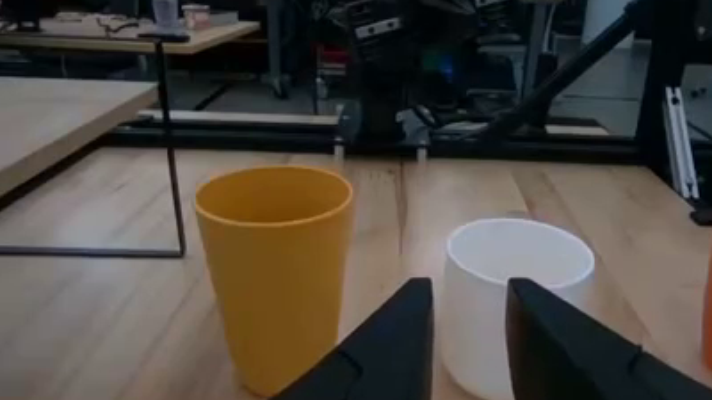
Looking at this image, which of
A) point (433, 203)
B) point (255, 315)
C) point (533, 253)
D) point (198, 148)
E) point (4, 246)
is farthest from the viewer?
point (198, 148)

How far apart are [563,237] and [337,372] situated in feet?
0.987

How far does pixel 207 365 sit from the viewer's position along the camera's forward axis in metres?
0.385

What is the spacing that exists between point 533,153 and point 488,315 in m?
0.492

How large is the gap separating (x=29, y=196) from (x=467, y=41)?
474mm

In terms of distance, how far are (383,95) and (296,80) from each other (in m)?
3.866

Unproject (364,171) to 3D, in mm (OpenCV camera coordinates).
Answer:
(12, -35, 714)

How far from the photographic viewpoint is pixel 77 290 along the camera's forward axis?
47.0 cm

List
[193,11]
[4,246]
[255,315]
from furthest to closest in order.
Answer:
[193,11]
[4,246]
[255,315]

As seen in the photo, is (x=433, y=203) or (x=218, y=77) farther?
(x=218, y=77)

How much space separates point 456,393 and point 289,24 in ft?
13.816

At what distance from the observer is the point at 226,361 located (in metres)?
0.389

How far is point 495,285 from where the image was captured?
11.59 inches

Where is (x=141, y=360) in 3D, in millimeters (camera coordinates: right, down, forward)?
(-138, 104, 391)

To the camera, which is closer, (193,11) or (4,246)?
(4,246)

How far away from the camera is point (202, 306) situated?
0.447 m

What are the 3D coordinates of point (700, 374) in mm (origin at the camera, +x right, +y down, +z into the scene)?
(231, 118, 358)

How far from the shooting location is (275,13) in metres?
4.079

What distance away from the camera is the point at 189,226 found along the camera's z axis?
57.0 cm

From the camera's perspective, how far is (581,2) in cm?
438.0

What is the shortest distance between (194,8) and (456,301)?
2213mm

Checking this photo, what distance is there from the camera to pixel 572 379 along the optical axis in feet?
0.225

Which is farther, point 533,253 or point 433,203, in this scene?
point 433,203
